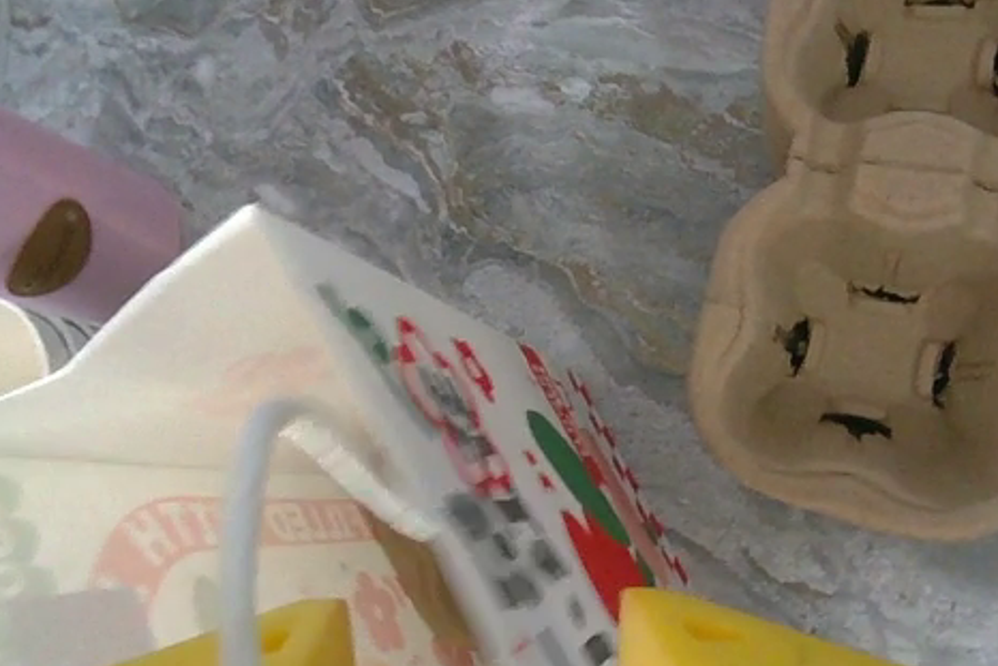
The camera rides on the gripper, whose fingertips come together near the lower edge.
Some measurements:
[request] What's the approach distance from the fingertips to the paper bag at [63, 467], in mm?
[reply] 99 mm from the fingertips.
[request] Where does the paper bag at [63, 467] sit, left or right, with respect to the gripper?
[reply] Easy: left.
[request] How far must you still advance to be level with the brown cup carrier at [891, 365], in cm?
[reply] Approximately 17.8 cm.
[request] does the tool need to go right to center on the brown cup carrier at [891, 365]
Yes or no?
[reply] yes
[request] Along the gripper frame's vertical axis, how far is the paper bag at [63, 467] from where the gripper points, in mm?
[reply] In the gripper's frame, the vertical correction needed to align with the paper bag at [63, 467] is 48 mm down.
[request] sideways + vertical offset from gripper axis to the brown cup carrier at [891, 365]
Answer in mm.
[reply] The gripper should go 140 mm to the right and 63 mm down.
